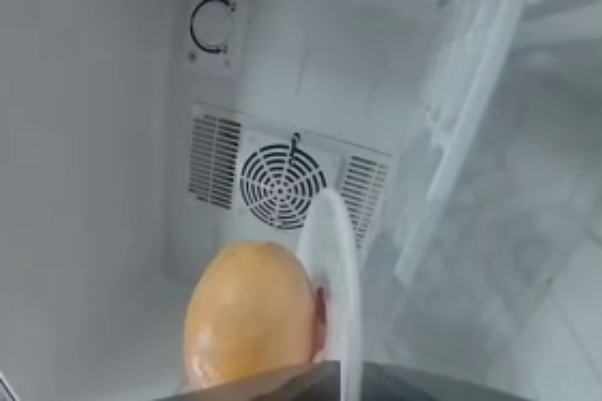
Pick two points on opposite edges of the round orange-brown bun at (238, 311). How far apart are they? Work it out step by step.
Physical size: about 5.5 cm
Endpoints: (184, 320), (314, 301)
Apparent size = sqrt((314 - 184)^2 + (320 - 301)^2) = 131 px
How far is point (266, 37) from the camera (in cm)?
23.9
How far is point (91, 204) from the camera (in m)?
0.218
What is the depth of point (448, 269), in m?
0.304
